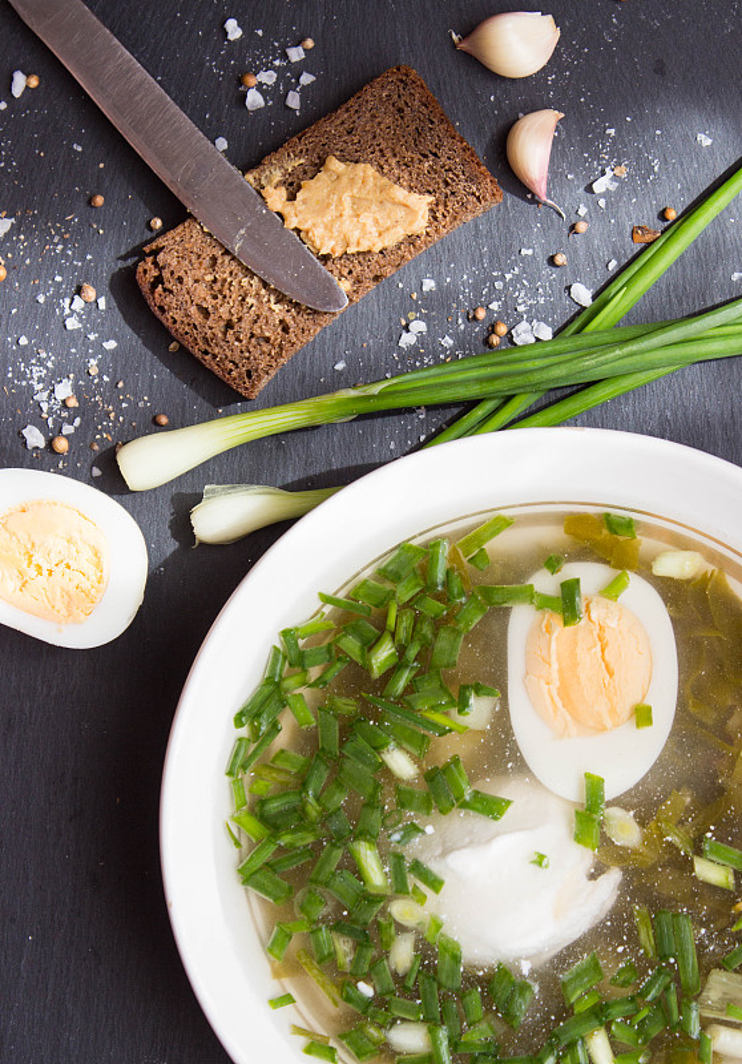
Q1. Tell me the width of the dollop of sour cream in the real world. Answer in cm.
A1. 4.6 centimetres

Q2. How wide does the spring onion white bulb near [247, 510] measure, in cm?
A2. 1.2 centimetres

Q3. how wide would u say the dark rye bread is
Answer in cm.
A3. 4.3 centimetres

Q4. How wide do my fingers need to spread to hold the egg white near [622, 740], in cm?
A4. 4.1 centimetres

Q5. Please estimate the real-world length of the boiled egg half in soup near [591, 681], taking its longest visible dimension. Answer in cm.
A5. 5.8 centimetres

